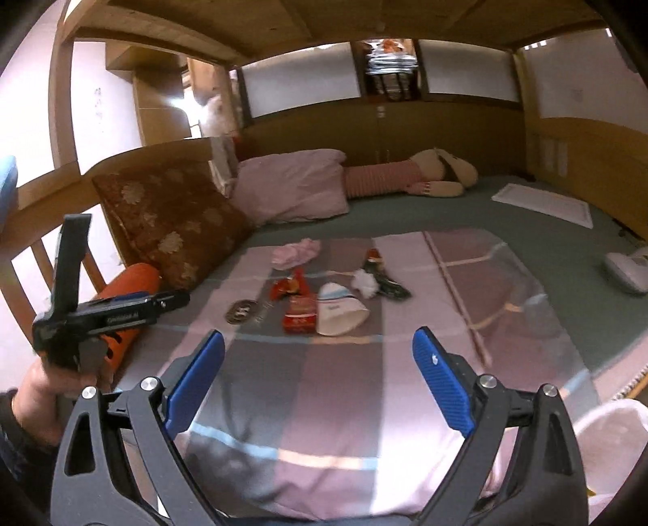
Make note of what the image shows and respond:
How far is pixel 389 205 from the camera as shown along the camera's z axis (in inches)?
38.21

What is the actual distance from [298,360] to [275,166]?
3.120 ft

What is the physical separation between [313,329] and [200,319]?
27.6 cm

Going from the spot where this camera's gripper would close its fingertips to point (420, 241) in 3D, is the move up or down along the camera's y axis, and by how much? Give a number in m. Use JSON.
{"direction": "up", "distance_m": 0.094}

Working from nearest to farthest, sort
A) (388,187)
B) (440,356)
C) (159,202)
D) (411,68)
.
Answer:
(440,356) → (159,202) → (388,187) → (411,68)

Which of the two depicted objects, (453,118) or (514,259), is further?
(453,118)

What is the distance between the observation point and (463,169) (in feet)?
3.281

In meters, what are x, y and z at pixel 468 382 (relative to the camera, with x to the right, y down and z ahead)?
(0.051, 0.042, 0.067)

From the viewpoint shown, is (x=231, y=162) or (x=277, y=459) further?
(x=231, y=162)

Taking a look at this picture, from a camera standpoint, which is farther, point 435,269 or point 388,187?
point 388,187

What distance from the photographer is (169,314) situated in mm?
539

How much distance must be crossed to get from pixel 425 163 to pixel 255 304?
3.271ft

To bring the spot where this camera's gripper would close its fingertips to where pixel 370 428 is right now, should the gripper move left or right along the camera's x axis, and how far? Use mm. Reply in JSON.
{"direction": "right", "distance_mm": 59}

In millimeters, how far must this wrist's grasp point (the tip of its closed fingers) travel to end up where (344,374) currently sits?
248

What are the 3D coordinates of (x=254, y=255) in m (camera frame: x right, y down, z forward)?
(-0.210, -0.022, 0.762)

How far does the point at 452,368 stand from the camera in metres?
0.075

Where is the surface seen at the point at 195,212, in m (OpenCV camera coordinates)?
(-0.397, -0.156, 0.703)

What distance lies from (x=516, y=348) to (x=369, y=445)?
0.874 ft

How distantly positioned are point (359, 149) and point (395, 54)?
2.663 feet

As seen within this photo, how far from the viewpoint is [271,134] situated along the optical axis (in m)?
1.377

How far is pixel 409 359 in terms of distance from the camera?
33.7cm

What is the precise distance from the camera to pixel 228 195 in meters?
1.077

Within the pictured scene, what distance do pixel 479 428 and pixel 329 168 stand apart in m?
1.122

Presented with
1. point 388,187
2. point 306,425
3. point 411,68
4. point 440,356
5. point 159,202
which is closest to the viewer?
point 440,356

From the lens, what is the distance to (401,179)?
107.0 cm

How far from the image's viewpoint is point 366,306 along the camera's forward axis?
0.466 metres

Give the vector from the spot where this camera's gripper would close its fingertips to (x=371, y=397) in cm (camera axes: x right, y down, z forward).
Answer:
(6.5, 14.4, 16.5)
